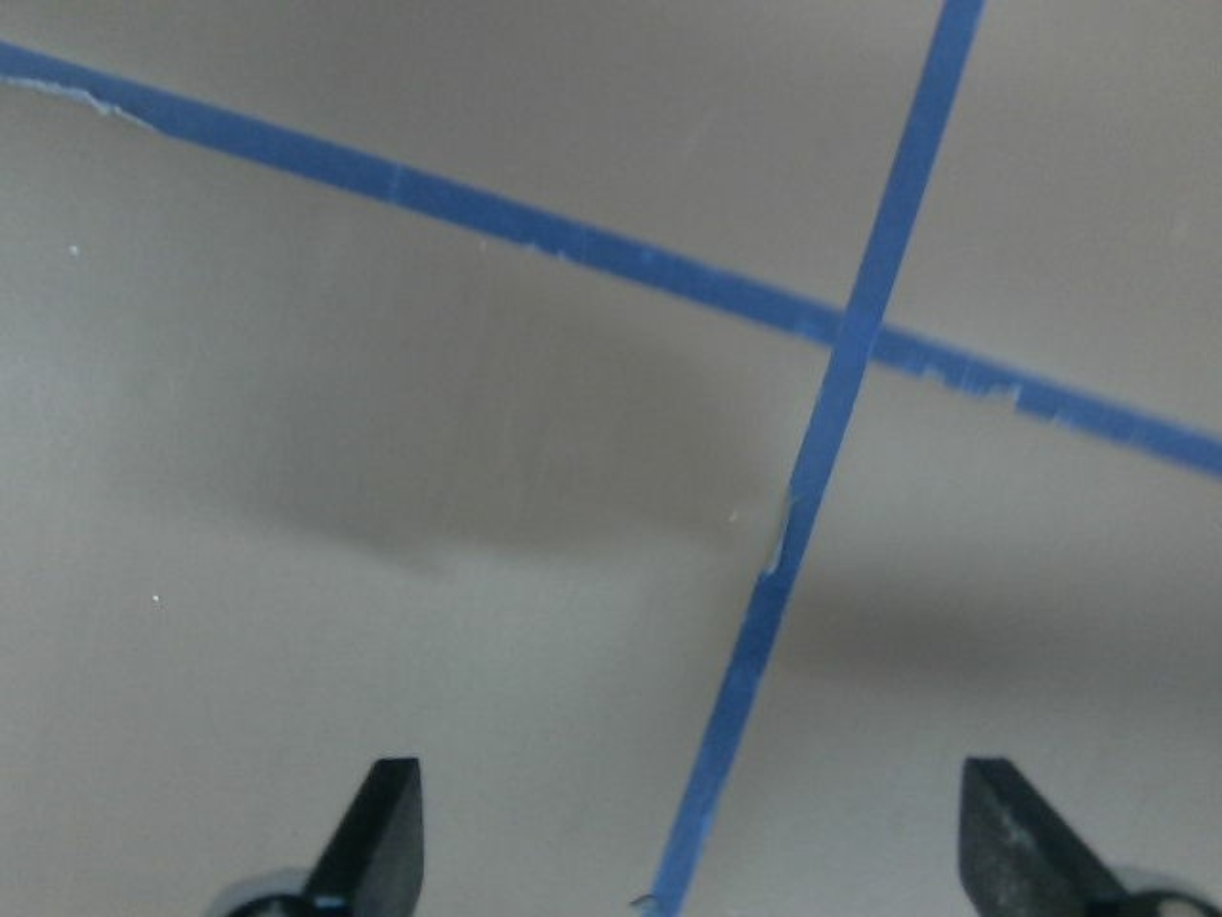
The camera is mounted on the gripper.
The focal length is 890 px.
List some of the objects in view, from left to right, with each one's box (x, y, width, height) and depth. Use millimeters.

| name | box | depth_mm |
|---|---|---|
| blue tape | [0, 42, 1222, 436] | 214 |
| blue tape | [651, 0, 332, 917] | 222 |

